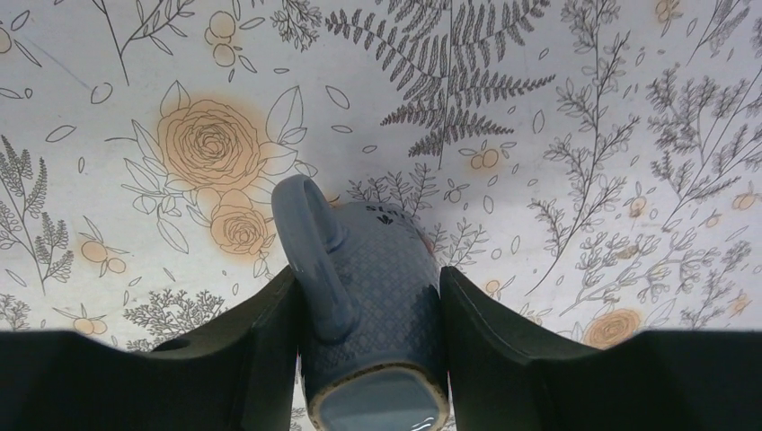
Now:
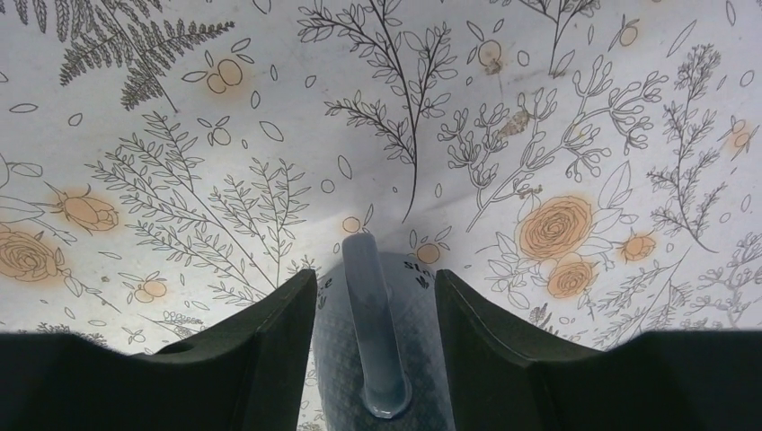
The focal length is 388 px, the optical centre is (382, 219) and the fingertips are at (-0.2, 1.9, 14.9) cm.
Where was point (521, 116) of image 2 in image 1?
[633, 248]
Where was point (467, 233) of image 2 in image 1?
[559, 316]
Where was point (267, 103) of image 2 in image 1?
[498, 186]
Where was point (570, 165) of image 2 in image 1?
[642, 290]
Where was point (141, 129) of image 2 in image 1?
[407, 172]
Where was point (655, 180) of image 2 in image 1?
[684, 316]
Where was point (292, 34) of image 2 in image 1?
[541, 151]
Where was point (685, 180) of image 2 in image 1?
[699, 322]
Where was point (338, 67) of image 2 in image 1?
[553, 180]
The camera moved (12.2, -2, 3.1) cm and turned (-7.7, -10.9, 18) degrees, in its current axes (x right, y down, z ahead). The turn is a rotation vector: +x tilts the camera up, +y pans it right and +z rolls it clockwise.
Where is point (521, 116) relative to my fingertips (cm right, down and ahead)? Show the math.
Same point in image 1: (633, 248)
Lens distortion: small
Corrected for the turn = (633, 248) rotated by (7.7, 10.9, -18) degrees = (745, 91)
Disparity in x = 745 − 521 = 224 px
Pixels from centre = 745 − 382 = 363 px
Depth = (focal length × move right − pixels from centre × move ahead) ÷ disparity = (388 × 12.2 − 363 × 3.1) ÷ 224 = (4733.6 − 1125.3) ÷ 224 = 3608.3 ÷ 224 = 16.1 cm
Right of the camera = (x − centre x) × depth ÷ focal length = (521 − 382) × 16.1 ÷ 388 = 5.8 cm
Down from the camera = (y − centre y) × depth ÷ focal length = (116 − 219) × 16.1 ÷ 388 = -4.3 cm
Offset = (right, down, depth) − fingertips = (5.8, -4.3, 16.1) − (-0.2, 1.9, 14.9) = (6.0, -6.2, 1.2) cm
Between the fingers? no
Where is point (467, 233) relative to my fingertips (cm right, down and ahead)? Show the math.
Same point in image 1: (559, 316)
Lens distortion: small
Corrected for the turn = (559, 316) rotated by (7.7, 10.9, -18) degrees = (669, 194)
Disparity in x = 669 − 467 = 202 px
Pixels from centre = 669 − 382 = 287 px
Depth = (focal length × move right − pixels from centre × move ahead) ÷ disparity = (388 × 12.2 − 287 × 3.1) ÷ 202 = (4733.6 − 889.7) ÷ 202 = 3843.9 ÷ 202 = 19.0 cm
Right of the camera = (x − centre x) × depth ÷ focal length = (467 − 382) × 19.0 ÷ 388 = 4.2 cm
Down from the camera = (y − centre y) × depth ÷ focal length = (233 − 219) × 19.0 ÷ 388 = 0.7 cm
Offset = (right, down, depth) − fingertips = (4.2, 0.7, 19.0) − (-0.2, 1.9, 14.9) = (4.4, -1.2, 4.1) cm
Between the fingers? no
